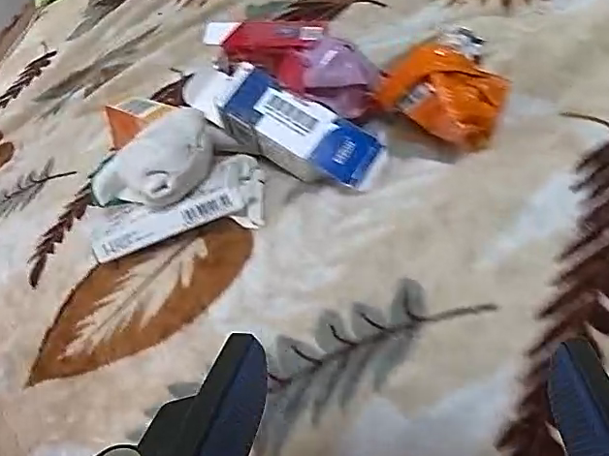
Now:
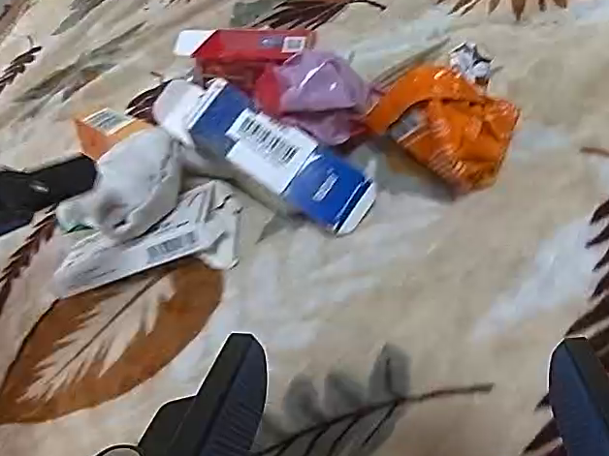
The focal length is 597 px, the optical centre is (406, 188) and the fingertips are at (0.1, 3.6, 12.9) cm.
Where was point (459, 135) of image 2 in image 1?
[459, 101]
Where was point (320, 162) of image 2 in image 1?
[339, 130]
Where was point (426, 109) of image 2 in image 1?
[430, 82]
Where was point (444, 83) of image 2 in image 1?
[445, 59]
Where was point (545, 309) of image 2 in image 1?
[538, 240]
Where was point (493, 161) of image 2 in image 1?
[488, 124]
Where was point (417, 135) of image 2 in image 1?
[423, 105]
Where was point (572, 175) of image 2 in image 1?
[557, 136]
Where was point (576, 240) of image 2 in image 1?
[562, 186]
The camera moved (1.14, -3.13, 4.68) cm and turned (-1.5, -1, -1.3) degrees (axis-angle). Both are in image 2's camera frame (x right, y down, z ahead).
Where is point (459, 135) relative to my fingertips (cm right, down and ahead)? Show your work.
Match in image 1: (459, 101)
Lens distortion: small
With the camera's turn undone = (459, 101) rotated by (1.5, 1, 1.3) degrees = (472, 86)
Parallax in y = 86 − 135 = -49 px
Pixels from centre = 86 − 188 = -102 px
Depth = (focal length × move down − pixels from centre × move ahead) / parallax = (597 × (-3.13) − (-102) × 4.68) / (-49) = (-1868.61 − (-477.36)) / (-49) = -1391.25 / (-49) = 28.4 cm
Right of the camera = (x − centre x) × depth / focal length = (459 − 406) × 28.4 / 597 = 2.5 cm
Down from the camera = (y − centre y) × depth / focal length = (135 − 188) × 28.4 / 597 = -2.5 cm
Offset = (right, down, depth) − fingertips = (2.5, -2.5, 28.4) − (0.1, 3.6, 12.9) = (2.4, -6.1, 15.5) cm
Between the fingers? no
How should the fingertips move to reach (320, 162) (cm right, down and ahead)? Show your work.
Match in image 1: (339, 130)
Lens distortion: small
With the camera's turn undone = (339, 130) rotated by (1.5, 1, 1.3) degrees = (351, 113)
Parallax in y = 113 − 162 = -49 px
Pixels from centre = 113 − 188 = -75 px
Depth = (focal length × move down − pixels from centre × move ahead) / parallax = (597 × (-3.13) − (-75) × 4.68) / (-49) = (-1868.61 − (-351)) / (-49) = -1517.61 / (-49) = 31.0 cm
Right of the camera = (x − centre x) × depth / focal length = (320 − 406) × 31.0 / 597 = -4.5 cm
Down from the camera = (y − centre y) × depth / focal length = (162 − 188) × 31.0 / 597 = -1.4 cm
Offset = (right, down, depth) − fingertips = (-4.5, -1.4, 31.0) − (0.1, 3.6, 12.9) = (-4.6, -5.0, 18.1) cm
Between the fingers? no
